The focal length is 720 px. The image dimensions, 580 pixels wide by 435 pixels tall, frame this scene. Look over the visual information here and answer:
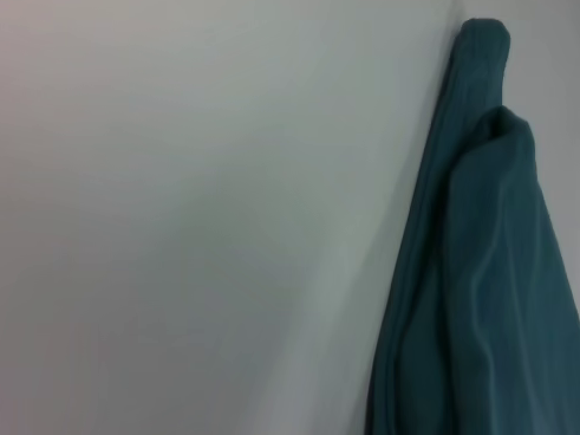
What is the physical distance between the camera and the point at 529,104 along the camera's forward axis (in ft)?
1.453

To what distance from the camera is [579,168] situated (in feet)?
2.036

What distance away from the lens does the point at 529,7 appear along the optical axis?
1.487ft

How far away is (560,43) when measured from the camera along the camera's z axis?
0.554m

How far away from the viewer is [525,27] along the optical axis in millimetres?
438
